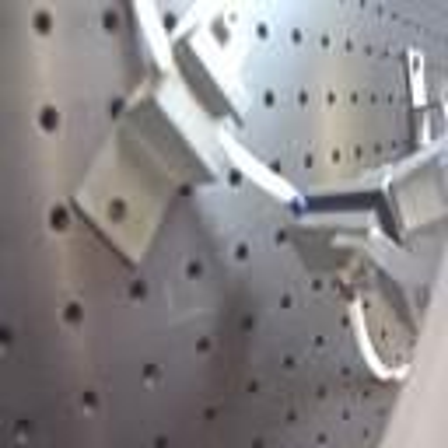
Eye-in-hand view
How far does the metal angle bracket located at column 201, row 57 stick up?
It's 3.0 cm tall.

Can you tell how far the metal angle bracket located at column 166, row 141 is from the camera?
Roughly 12.0 cm.

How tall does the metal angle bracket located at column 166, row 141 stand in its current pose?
It's 2.9 cm tall.

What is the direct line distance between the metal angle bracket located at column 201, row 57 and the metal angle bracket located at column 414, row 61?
About 23.7 cm.

